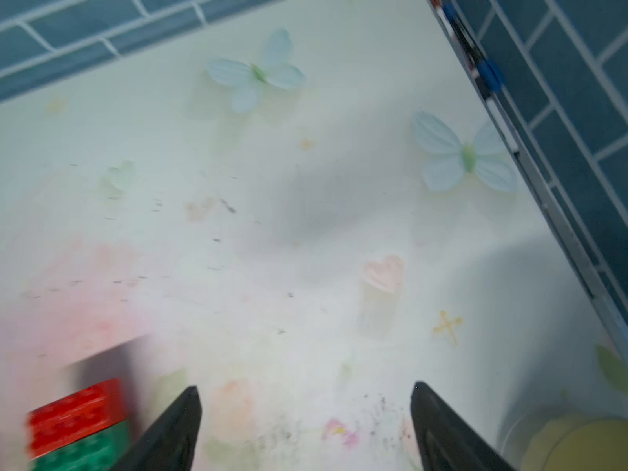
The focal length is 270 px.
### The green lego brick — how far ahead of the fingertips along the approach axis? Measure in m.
0.049 m

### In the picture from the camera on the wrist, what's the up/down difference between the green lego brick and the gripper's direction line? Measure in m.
Down 0.129 m

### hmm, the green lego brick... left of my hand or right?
Left

